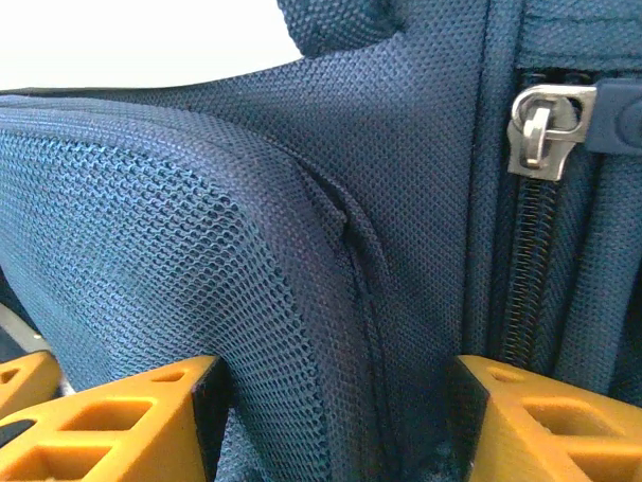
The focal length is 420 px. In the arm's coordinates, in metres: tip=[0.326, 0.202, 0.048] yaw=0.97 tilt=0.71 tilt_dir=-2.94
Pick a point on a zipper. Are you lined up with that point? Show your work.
Zipper: pixel (627, 117)
Where the gripper would land, going straight down: (339, 375)
Offset right in the image ≈ 0.054 m
Offset up in the image ≈ 0.049 m
Image right, in the arm's axes = (cos(yaw), sin(yaw)) = (cos(0.97), sin(0.97)) = (0.565, 0.825)
Image up, in the arm's axes = (-sin(yaw), cos(yaw)) = (-0.825, 0.565)
Move = offset right × image right + offset up × image up = 0.054 × (0.565, 0.825) + 0.049 × (-0.825, 0.565) = (-0.010, 0.072) m
New position = tip + move = (0.326, 0.202) + (-0.010, 0.072) = (0.316, 0.274) m
Length of the move = √((-0.010)² + 0.072²) = 0.073 m
Lined up (within 0.02 m)? 0.073 ≥ 0.02, so no
